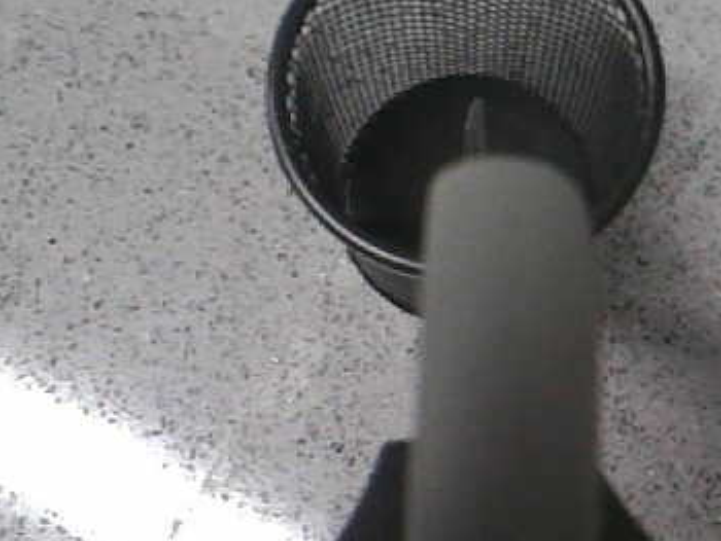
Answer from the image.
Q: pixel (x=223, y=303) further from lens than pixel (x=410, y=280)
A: yes
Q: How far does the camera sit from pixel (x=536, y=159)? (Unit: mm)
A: 296 mm
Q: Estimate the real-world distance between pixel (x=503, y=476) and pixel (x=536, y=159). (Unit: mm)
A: 244 mm
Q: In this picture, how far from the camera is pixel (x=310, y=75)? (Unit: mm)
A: 252 mm
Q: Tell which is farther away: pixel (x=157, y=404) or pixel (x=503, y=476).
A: pixel (x=157, y=404)
